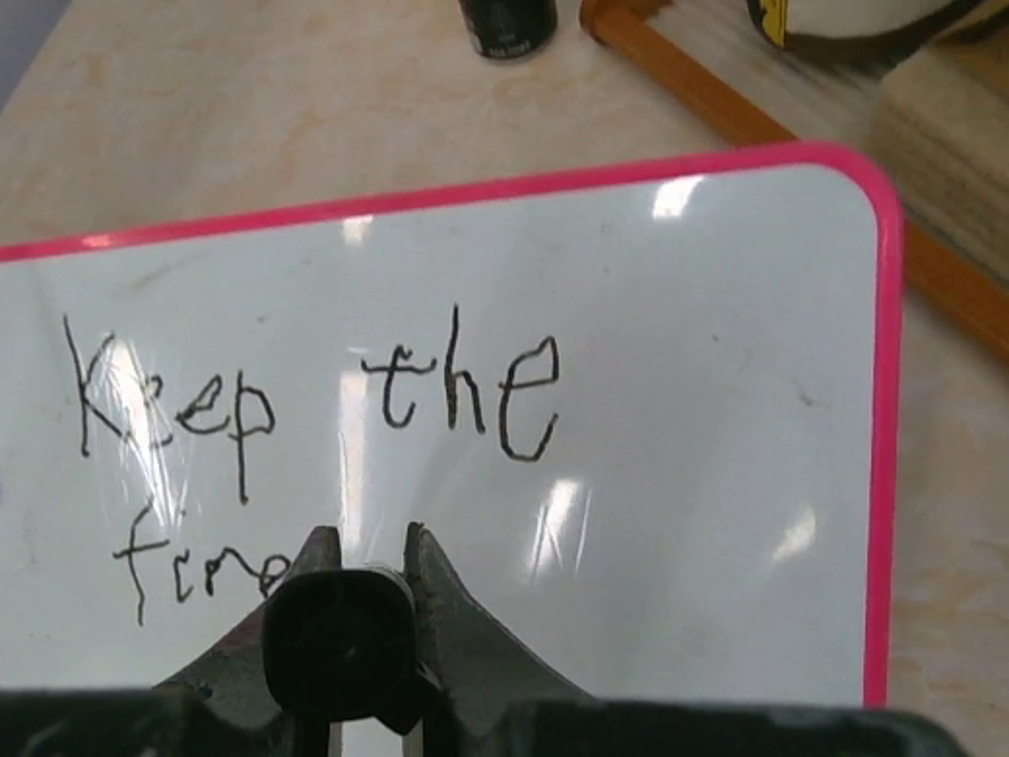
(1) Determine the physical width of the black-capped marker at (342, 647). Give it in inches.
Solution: approx. 0.6 inches
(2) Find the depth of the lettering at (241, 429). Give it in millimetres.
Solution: approx. 265 millimetres
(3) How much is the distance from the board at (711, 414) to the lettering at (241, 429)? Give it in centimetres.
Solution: approx. 15.2 centimetres
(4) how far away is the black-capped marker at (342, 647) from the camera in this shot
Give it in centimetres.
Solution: approx. 7.8 centimetres
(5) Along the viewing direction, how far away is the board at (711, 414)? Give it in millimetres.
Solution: approx. 214 millimetres
